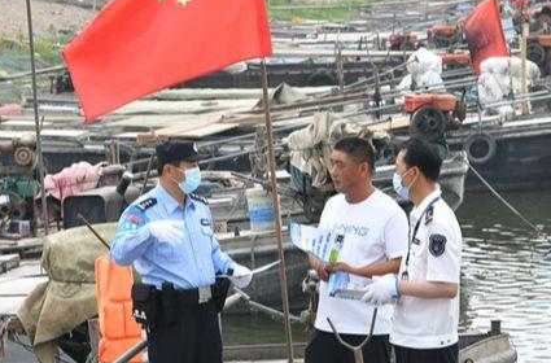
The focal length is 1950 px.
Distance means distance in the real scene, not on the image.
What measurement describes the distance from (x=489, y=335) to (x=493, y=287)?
913 cm

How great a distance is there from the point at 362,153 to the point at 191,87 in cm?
2899

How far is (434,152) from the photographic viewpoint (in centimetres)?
824

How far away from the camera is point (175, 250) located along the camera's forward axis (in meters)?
8.20

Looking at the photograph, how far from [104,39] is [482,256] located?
14.7m

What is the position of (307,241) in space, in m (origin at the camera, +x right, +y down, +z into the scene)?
(0.14, 0.27, 8.69)

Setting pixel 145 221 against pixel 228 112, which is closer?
pixel 145 221

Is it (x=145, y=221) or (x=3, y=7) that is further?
(x=3, y=7)

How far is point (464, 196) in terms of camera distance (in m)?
29.0

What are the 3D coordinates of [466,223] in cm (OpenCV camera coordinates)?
(266, 59, 2734)

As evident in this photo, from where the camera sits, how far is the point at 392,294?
811 cm

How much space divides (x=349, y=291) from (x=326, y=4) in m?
54.0

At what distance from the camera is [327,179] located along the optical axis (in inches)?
697

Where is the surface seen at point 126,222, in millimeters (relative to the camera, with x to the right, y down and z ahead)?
(-630, 173, 8235)

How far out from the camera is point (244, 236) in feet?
61.6

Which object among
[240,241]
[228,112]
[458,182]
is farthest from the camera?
[228,112]

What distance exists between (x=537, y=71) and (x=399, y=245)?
24869 millimetres

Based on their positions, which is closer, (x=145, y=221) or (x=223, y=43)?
(x=145, y=221)

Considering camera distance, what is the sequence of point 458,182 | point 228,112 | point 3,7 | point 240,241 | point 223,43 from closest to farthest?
point 223,43 → point 240,241 → point 458,182 → point 228,112 → point 3,7

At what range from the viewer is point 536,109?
30843 mm

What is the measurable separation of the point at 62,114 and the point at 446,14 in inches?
912

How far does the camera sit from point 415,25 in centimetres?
5029

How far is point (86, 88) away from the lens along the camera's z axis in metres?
10.5
